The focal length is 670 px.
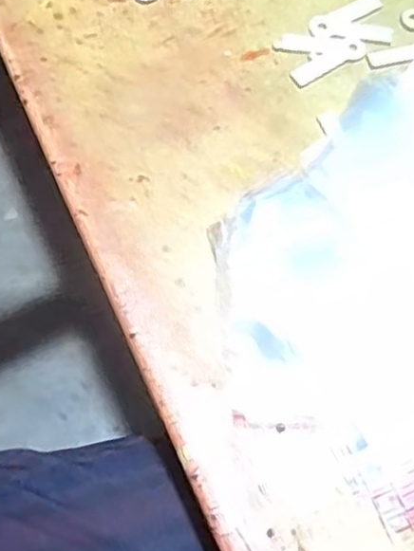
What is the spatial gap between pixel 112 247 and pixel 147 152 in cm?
5.6

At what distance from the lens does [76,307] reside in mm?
1045

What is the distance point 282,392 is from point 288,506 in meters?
0.049

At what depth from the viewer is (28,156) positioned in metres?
1.127

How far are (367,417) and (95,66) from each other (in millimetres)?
230

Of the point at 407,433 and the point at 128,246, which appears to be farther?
the point at 128,246

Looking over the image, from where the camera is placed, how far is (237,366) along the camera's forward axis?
31.0 centimetres

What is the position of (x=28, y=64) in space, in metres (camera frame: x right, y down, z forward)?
(-0.095, -0.112, 0.364)

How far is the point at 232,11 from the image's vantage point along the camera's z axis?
38.0 centimetres

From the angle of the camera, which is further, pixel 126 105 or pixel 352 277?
pixel 126 105

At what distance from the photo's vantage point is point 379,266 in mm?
319

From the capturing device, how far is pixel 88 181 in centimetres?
34.1

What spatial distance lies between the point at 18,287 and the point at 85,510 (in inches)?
27.96

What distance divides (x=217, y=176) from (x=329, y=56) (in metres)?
0.097

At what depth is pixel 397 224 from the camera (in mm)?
327

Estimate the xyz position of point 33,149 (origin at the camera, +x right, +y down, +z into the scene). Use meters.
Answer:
(-0.283, -0.207, 1.124)

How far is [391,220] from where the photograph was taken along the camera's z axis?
0.327 m

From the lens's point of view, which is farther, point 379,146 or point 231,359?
point 379,146

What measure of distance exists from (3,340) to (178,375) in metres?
0.785

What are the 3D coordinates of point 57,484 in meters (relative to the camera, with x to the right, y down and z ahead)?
(-0.086, 0.122, 0.398)

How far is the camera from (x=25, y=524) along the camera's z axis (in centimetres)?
38.5
